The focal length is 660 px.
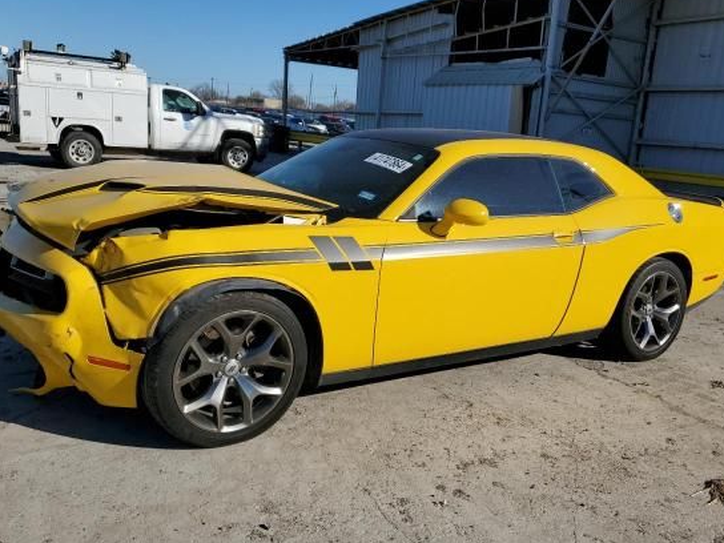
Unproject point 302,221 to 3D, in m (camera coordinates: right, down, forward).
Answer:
(-0.29, -0.25, 3.23)

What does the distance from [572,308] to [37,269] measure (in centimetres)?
296

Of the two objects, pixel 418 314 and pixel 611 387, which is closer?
pixel 418 314

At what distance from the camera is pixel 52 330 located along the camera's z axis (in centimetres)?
268

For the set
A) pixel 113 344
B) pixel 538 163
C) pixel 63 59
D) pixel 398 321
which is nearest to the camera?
pixel 113 344

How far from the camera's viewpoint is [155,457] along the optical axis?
2.89 m

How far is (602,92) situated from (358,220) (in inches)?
609

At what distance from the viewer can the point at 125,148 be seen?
1447cm

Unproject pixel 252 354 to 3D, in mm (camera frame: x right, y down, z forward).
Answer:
(-497, 376, 2985)

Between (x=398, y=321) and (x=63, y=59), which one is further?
(x=63, y=59)

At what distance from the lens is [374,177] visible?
12.2 feet

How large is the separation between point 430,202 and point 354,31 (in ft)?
70.6

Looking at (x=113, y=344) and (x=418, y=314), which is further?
(x=418, y=314)

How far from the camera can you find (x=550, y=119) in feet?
51.6

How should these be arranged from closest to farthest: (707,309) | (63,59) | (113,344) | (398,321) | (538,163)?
(113,344) < (398,321) < (538,163) < (707,309) < (63,59)

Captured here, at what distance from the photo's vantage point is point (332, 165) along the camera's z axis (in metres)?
4.05

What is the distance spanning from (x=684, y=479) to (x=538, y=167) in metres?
1.90

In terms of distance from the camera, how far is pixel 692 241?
4.61 meters

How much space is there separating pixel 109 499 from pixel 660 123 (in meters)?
17.8

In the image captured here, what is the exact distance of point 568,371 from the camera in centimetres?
430

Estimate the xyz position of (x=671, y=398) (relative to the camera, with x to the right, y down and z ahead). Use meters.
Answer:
(1.87, 0.77, 4.00)

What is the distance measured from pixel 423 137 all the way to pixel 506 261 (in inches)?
38.3

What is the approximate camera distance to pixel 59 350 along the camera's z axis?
8.84ft
